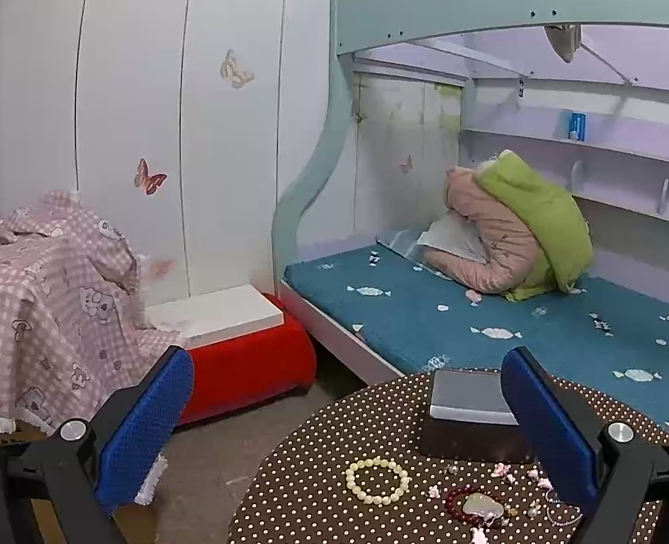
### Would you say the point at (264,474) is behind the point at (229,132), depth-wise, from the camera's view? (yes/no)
no

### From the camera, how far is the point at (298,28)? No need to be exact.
Close to 1.3 metres.

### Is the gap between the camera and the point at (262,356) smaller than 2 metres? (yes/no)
yes

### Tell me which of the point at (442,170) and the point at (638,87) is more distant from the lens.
The point at (442,170), it's more distant.

